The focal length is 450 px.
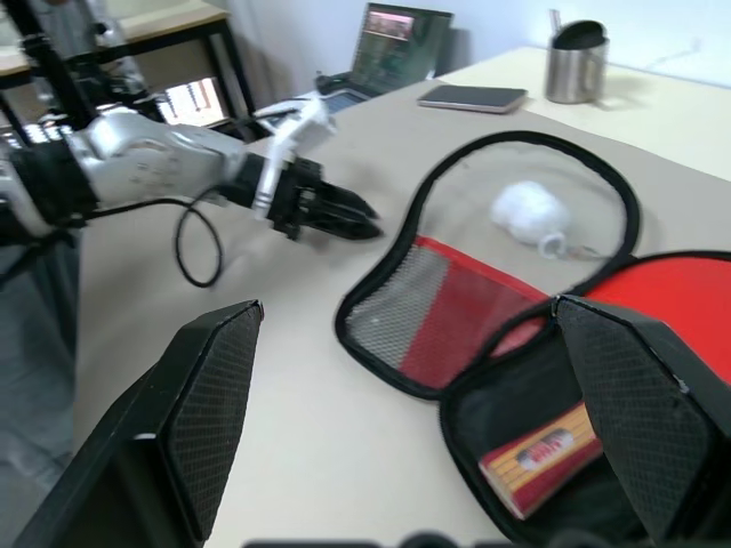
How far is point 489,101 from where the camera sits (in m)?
0.623

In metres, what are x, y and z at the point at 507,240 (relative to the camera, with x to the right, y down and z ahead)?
(0.128, -0.032, 0.389)

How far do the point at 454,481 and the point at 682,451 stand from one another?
0.204 m

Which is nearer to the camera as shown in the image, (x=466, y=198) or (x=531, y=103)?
(x=466, y=198)

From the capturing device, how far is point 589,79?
1.864 ft

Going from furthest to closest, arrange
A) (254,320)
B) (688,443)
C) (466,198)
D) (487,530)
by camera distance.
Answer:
1. (466,198)
2. (487,530)
3. (254,320)
4. (688,443)

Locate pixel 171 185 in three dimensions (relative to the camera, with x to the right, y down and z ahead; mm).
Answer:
(-156, -76, 367)

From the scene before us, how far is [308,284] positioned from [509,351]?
17.6cm

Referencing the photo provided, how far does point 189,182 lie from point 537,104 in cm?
48.3

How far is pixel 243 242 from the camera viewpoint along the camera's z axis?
17.58 inches

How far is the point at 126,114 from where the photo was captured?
13.65 inches

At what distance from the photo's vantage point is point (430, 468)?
9.99 inches

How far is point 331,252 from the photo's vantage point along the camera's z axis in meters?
0.413

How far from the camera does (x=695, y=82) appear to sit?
22.93 inches

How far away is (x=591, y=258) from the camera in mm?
353

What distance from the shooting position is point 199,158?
1.205ft

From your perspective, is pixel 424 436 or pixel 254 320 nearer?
pixel 254 320

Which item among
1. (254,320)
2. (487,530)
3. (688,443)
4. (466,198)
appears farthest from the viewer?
(466,198)

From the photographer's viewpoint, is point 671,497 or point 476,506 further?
point 476,506

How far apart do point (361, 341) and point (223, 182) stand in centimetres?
19.2

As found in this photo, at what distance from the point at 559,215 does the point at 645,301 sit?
0.098m

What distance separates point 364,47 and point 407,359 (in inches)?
42.66

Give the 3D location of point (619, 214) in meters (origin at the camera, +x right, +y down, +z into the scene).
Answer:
(0.226, -0.055, 0.387)
